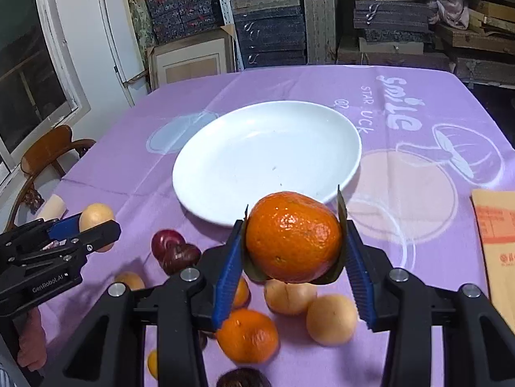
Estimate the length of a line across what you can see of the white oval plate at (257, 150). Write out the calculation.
Real span ≈ 25.7 cm
Edges: (172, 182), (359, 136)
Apparent span = √((359 - 172)² + (182 - 136)²) = 193 px
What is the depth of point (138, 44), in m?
1.321
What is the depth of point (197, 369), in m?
0.038
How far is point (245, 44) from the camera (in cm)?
134.5
